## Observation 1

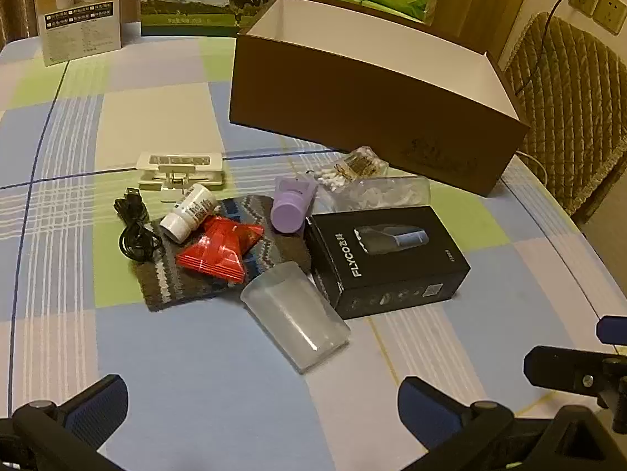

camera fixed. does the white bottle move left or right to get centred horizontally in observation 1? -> right
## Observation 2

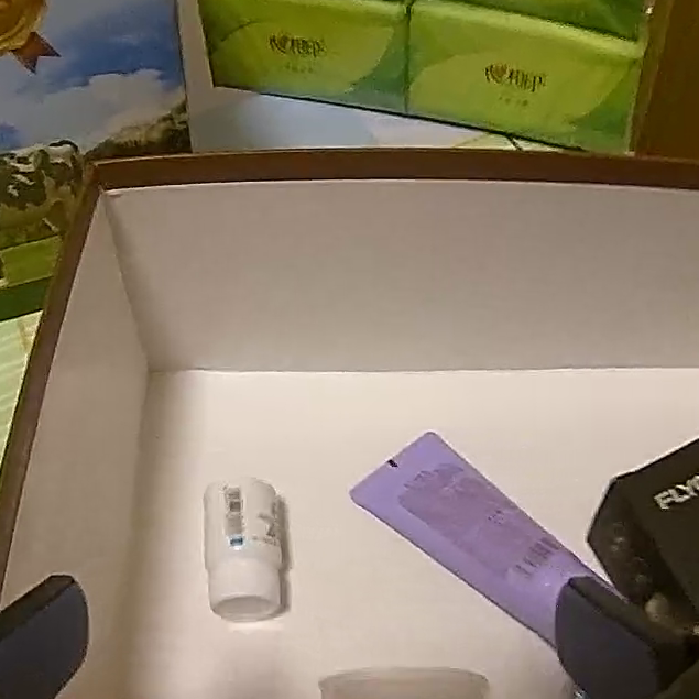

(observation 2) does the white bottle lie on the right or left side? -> left
